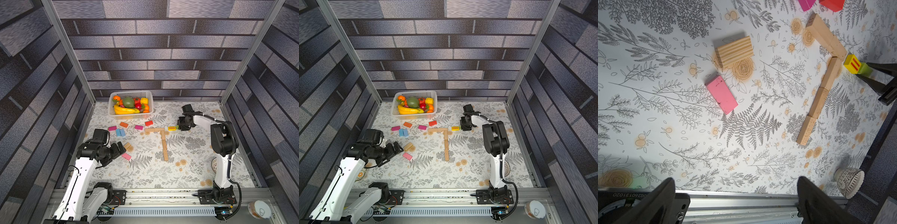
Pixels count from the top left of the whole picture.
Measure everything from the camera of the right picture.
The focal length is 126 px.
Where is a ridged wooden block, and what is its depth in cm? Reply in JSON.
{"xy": [734, 51], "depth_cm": 20.3}
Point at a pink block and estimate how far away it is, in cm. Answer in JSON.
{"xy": [720, 95], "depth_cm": 21.1}
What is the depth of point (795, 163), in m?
0.37
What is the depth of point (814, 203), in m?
0.08
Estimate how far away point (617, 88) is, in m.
0.17
